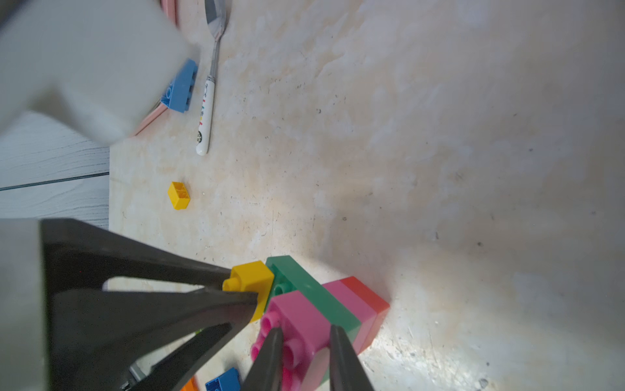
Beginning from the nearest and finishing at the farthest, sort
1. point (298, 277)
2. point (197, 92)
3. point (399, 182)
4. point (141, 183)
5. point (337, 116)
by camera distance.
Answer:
point (298, 277) < point (399, 182) < point (337, 116) < point (197, 92) < point (141, 183)

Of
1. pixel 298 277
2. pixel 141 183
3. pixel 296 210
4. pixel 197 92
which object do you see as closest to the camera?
pixel 298 277

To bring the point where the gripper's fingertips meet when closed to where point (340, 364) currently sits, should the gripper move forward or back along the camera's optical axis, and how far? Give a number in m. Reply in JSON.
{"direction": "back", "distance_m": 0.024}

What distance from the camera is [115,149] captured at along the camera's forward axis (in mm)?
483

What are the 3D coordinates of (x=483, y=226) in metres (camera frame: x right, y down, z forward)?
(0.094, 0.009, 0.118)

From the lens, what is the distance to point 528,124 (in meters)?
0.11

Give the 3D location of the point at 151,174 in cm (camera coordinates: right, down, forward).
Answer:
(-26.4, -5.2, 37.0)

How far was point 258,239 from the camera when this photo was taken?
0.22 meters

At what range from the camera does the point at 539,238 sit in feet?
0.35

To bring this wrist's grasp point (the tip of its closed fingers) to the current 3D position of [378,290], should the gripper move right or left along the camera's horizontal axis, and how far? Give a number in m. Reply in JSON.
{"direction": "right", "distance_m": 0.047}

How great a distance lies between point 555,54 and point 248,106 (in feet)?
0.72

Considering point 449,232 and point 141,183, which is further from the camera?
point 141,183

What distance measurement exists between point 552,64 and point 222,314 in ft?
0.60

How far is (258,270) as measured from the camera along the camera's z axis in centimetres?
11.6

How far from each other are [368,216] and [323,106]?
0.09 metres

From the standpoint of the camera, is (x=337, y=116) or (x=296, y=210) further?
(x=296, y=210)

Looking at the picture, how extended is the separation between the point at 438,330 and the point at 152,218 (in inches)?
16.48

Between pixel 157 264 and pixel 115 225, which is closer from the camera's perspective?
pixel 157 264

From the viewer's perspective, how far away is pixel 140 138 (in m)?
0.40

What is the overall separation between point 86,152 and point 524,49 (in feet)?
2.44

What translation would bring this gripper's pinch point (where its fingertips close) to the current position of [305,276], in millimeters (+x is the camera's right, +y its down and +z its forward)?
(-2, -14, 29)

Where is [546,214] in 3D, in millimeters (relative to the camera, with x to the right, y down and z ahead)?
(114, 3, 104)

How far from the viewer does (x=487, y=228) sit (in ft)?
0.38

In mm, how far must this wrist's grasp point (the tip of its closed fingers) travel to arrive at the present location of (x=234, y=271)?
45

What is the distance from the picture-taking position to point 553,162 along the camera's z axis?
0.10 metres

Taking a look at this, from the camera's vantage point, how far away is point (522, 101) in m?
0.11

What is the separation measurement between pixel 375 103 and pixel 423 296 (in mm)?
121
